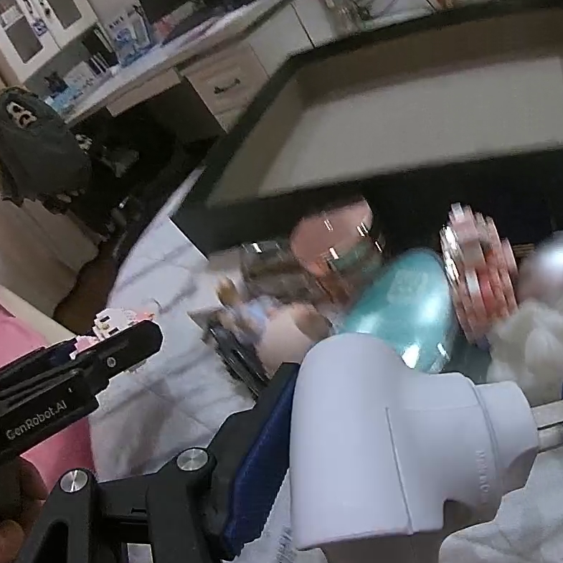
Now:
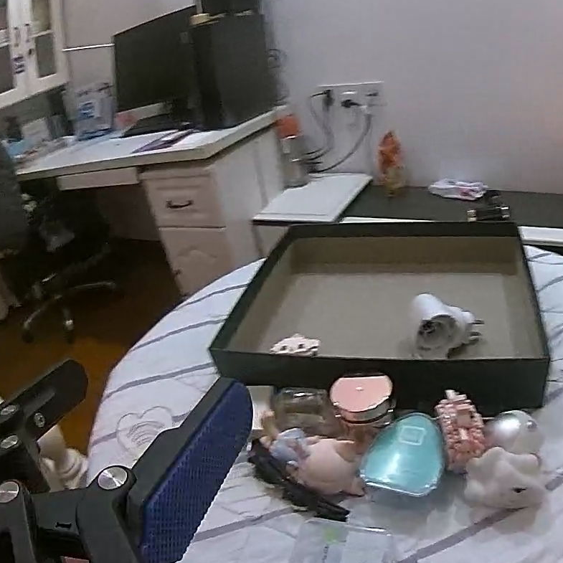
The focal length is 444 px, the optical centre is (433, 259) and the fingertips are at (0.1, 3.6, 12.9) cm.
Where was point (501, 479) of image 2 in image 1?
[539, 363]
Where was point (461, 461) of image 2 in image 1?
[478, 329]
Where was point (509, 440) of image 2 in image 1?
[560, 288]
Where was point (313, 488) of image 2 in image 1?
[268, 379]
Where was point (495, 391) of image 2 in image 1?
[545, 205]
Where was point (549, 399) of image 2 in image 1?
out of view
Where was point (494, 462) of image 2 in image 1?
[526, 332]
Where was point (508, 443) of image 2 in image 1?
[558, 294]
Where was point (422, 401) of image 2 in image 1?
[433, 232]
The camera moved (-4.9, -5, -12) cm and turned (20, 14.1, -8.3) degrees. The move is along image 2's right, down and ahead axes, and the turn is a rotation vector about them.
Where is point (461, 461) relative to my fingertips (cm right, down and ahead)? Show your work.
In image 1: (478, 329)
Lens distortion: significant, but it mostly cancels in the depth
Corrected for the turn = (478, 329) rotated by (-20, -14.1, 8.3) degrees = (341, 505)
Disparity in x = 341 − 461 = -120 px
Pixels from centre = 341 − 433 = -92 px
Depth = (focal length × move right − pixels from centre × move ahead) / disparity = (444 × (-4.9) − (-92) × (-12)) / (-120) = (-2175.6 − 1104) / (-120) = -3279.6 / (-120) = 27.3 cm
Right of the camera ≈ 1.8 cm
Down from the camera ≈ 13.4 cm
Offset = (right, down, depth) − fingertips = (1.8, 13.4, 27.3) − (0.1, 3.6, 12.9) = (1.7, 9.8, 14.4) cm
Between the fingers? no
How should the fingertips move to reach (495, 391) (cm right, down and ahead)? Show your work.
In image 1: (545, 205)
Lens distortion: small
Corrected for the turn = (545, 205) rotated by (-20, -14.1, 8.3) degrees = (429, 370)
Disparity in x = 429 − 495 = -66 px
Pixels from centre = 429 − 433 = -4 px
Depth = (focal length × move right − pixels from centre × move ahead) / disparity = (444 × (-4.9) − (-4) × (-12)) / (-66) = (-2175.6 − 48) / (-66) = -2223.6 / (-66) = 33.7 cm
Right of the camera ≈ 4.9 cm
Down from the camera ≈ 10.5 cm
Offset = (right, down, depth) − fingertips = (4.9, 10.5, 33.7) − (0.1, 3.6, 12.9) = (4.8, 6.9, 20.8) cm
Between the fingers? no
